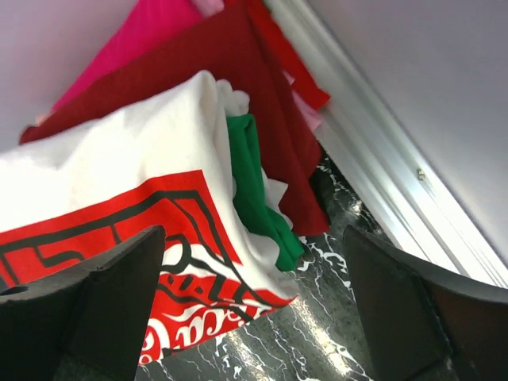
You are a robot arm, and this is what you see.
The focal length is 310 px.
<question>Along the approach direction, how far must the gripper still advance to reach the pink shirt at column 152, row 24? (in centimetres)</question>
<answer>21.6</answer>
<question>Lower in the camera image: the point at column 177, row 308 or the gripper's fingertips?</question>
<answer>the point at column 177, row 308</answer>
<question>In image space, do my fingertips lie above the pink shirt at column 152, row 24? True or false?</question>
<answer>false</answer>
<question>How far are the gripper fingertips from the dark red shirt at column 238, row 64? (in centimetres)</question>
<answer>15.1</answer>
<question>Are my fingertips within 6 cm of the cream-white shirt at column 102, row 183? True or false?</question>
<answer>false</answer>
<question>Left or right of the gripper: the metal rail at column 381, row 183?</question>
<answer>right</answer>
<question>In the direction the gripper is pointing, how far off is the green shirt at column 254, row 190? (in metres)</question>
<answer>0.069</answer>
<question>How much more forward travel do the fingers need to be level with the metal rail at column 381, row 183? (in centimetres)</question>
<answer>13.2</answer>
